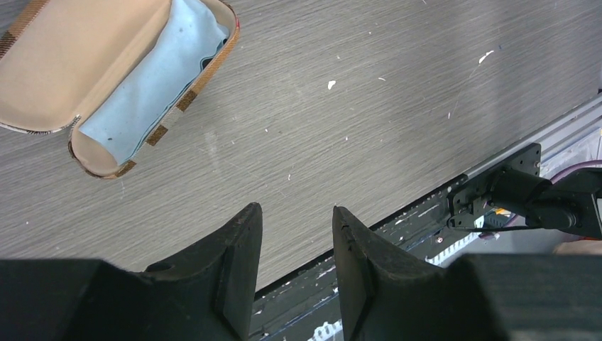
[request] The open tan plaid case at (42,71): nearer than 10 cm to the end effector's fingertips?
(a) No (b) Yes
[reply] a
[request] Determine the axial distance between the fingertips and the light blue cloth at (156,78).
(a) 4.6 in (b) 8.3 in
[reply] a
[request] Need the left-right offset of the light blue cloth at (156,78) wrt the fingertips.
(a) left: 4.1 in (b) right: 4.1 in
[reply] a
